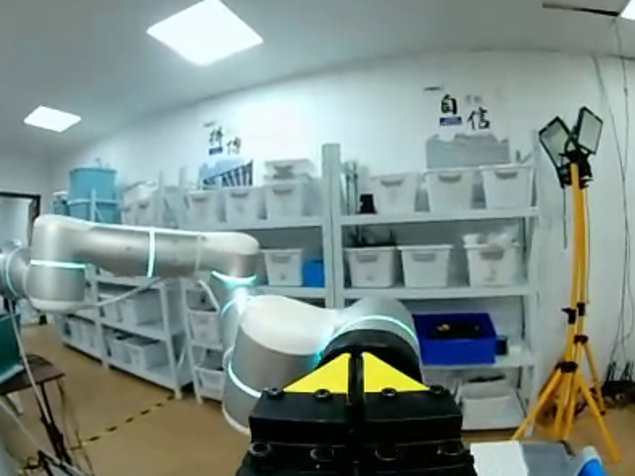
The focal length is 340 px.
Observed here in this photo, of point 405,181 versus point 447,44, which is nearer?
point 405,181

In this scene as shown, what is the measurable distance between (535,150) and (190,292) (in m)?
2.486

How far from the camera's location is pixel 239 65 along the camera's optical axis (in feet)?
8.036

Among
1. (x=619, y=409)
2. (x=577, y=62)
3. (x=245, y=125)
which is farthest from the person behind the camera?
(x=245, y=125)

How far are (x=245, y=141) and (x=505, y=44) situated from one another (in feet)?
7.303

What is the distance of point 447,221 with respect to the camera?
2.072m

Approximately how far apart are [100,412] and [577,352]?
326.4 centimetres

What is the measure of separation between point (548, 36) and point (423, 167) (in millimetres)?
1405

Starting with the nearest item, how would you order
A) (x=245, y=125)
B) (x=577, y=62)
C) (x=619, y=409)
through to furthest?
(x=619, y=409) < (x=577, y=62) < (x=245, y=125)

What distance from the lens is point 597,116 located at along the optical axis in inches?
46.65

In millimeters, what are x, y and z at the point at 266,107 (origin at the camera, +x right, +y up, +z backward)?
(-449, 1097, -2717)

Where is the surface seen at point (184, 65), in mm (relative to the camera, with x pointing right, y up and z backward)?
(-1111, 1368, -2350)

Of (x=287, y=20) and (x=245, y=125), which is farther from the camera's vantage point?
(x=245, y=125)

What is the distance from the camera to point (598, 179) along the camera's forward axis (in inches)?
68.38

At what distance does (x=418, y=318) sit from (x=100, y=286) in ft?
10.216

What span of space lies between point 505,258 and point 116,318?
3.213 meters

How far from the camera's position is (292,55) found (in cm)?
233.1

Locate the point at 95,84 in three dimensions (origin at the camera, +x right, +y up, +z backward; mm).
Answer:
(-2074, 1358, -2394)

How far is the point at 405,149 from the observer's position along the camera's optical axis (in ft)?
7.522

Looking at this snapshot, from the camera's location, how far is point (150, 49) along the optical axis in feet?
6.680

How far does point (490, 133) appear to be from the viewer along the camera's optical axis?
206.1 centimetres

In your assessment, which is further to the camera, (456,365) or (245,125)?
(245,125)

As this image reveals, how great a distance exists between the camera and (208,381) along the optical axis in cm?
227.5
